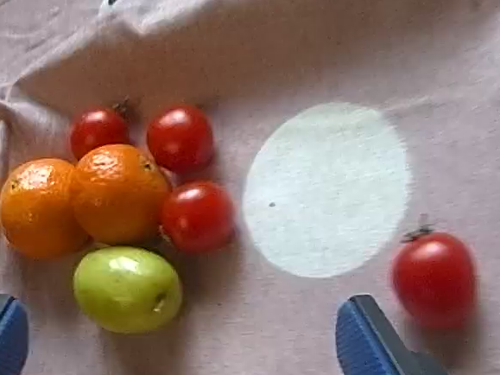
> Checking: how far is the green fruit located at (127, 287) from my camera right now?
18.7 centimeters.
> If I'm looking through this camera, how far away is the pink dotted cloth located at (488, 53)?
17.3 centimeters.
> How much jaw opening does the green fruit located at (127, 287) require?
4.2 centimeters.
